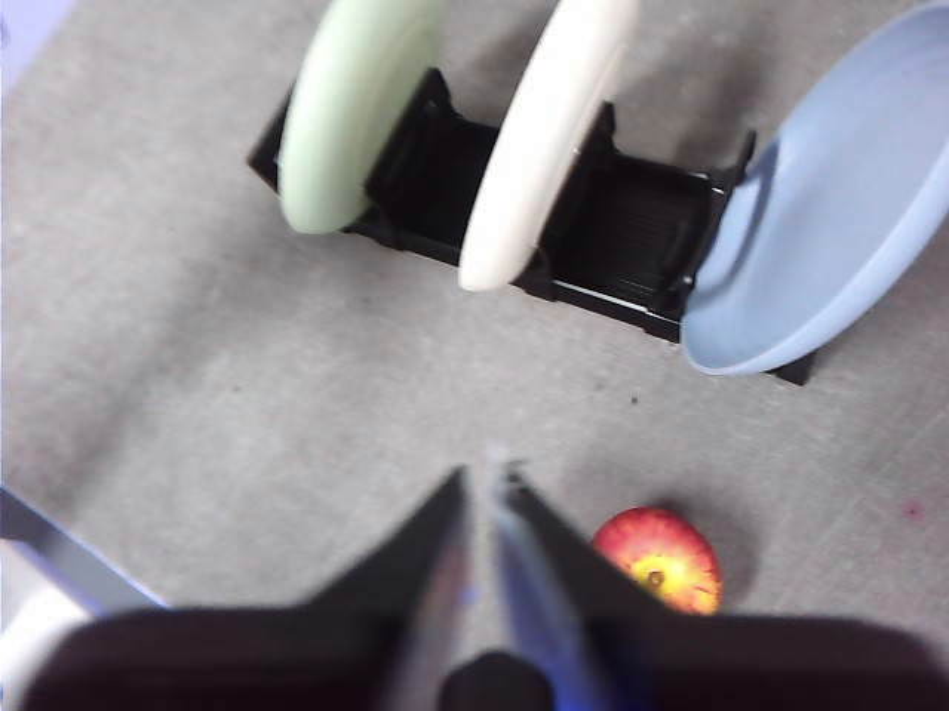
(1) What advance is still needed to bring the fingertips level with the apple?
1. 0.25 m 2. 0.16 m
Solution: 2
(2) can u tell if the apple is left or right of gripper
1. left 2. right
Solution: 2
(3) For the apple, give the up-or-down offset from the gripper's boresight in the wrist image.
1. down by 0.14 m 2. up by 0.14 m
Solution: 1
